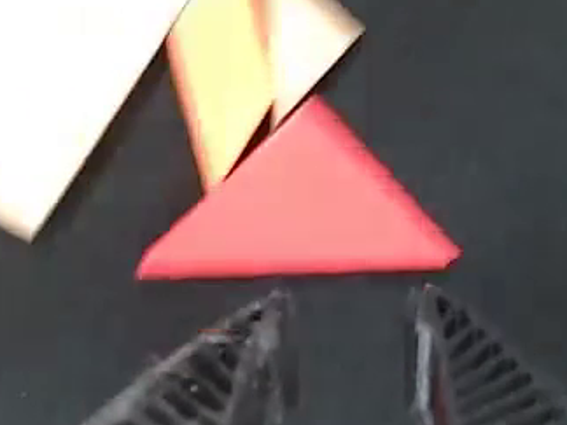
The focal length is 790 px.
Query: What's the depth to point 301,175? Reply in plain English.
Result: The range from the camera to point 301,175 is 234 millimeters.
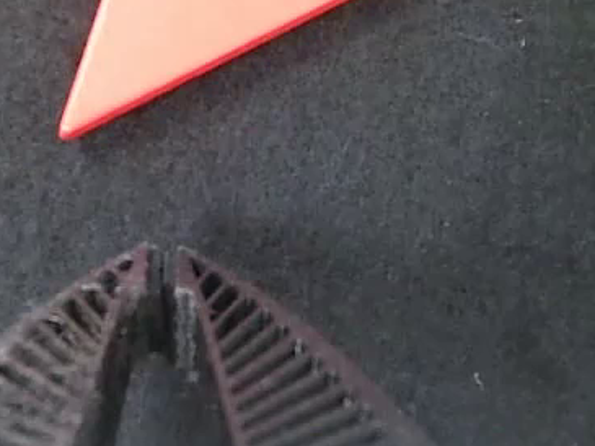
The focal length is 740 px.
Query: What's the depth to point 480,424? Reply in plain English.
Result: The range from the camera to point 480,424 is 148 millimeters.
